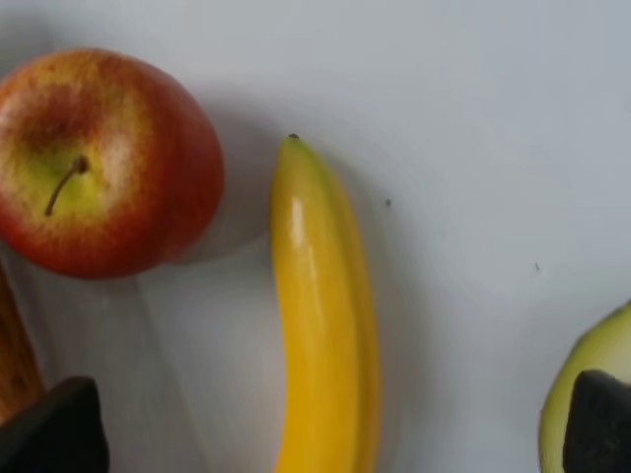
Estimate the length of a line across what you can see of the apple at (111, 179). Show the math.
Real size ≈ 7.2 cm
Edge pixels: (111, 52), (111, 277)
Size in the image = 277 - 52 = 225 px
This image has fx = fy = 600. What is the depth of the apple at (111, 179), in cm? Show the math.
Depth = focal length · real size / size in the image = 600 · 7.2 / 225 = 19.2 cm
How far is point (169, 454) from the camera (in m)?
0.279
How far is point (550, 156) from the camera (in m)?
0.255
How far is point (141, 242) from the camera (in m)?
0.192
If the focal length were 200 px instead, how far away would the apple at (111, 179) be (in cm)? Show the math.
Depth = focal length · real size / size in the image = 200 · 7.2 / 225 = 6.4 cm
